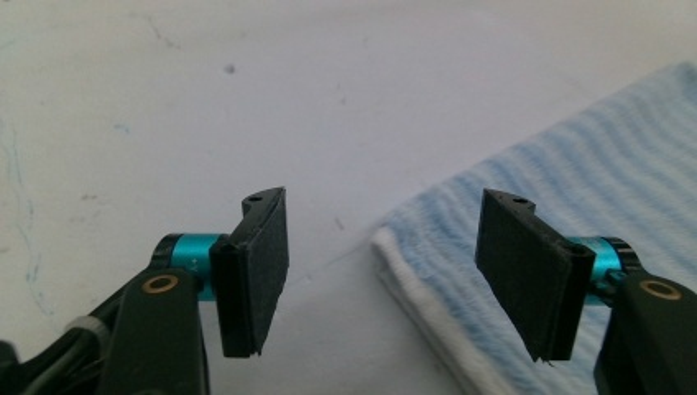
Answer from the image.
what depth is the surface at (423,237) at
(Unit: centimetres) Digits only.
13.5
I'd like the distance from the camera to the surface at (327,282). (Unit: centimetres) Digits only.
11.8
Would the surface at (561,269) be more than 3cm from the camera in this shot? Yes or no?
yes
